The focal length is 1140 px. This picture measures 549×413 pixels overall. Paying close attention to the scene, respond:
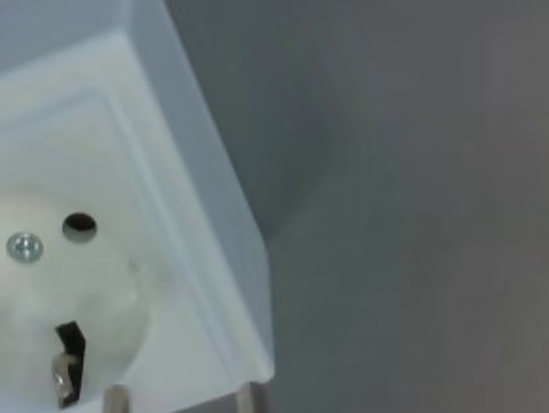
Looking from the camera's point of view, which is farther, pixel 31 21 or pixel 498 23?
pixel 498 23

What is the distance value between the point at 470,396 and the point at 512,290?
0.083 ft

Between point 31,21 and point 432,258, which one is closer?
point 31,21

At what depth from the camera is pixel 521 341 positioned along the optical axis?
228mm

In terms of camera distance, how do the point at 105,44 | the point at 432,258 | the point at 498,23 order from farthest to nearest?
1. the point at 432,258
2. the point at 498,23
3. the point at 105,44

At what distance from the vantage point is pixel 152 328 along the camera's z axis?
159 millimetres

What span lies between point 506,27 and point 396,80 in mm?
20

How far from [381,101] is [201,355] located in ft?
0.207

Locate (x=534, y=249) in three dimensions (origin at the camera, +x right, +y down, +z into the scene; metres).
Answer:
(0.048, 0.008, 0.219)

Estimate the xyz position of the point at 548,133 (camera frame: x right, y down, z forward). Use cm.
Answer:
(4.8, -1.3, 20.8)

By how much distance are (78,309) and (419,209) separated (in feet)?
0.230

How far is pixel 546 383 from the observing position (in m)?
0.233

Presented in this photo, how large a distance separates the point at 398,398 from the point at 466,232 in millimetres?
39

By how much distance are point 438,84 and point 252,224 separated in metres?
0.040

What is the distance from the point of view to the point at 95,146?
0.466ft

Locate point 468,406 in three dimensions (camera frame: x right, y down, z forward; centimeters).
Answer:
(3.9, 4.0, 23.5)

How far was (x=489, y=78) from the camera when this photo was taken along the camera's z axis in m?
0.202

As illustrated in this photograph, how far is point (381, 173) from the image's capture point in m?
0.209

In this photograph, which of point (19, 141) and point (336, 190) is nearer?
point (19, 141)

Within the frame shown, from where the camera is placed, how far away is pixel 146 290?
157 millimetres

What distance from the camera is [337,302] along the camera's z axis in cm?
22.1

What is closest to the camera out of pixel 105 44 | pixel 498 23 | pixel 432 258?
pixel 105 44

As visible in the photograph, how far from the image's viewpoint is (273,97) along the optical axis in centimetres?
20.0
